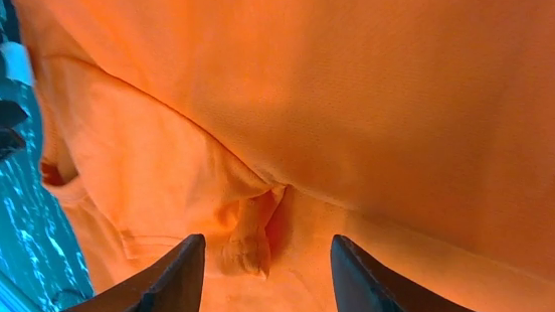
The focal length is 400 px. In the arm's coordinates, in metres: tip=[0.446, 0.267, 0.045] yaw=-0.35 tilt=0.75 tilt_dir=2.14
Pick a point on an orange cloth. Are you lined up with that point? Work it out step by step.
Orange cloth: at (268, 100)
Where the gripper would land if lowered straight down: (308, 211)
Gap right in the picture ~ -0.013 m
Gap up in the picture ~ 0.048 m
Picture right, in the arm's axes = (cos(yaw), sin(yaw)) = (cos(-0.35), sin(-0.35)) = (0.939, -0.343)
Picture up, in the arm's axes = (-sin(yaw), cos(yaw)) = (0.343, 0.939)
Move = gap right * picture right + gap up * picture up = -0.013 * (0.939, -0.343) + 0.048 * (0.343, 0.939) = (0.004, 0.050) m
New position = tip + move = (0.446, 0.267) + (0.004, 0.050) = (0.450, 0.317) m
Length of the move = sqrt(0.004**2 + 0.050**2) = 0.050 m
Lined up (within 0.02 m)? 0.050 >= 0.02, so no
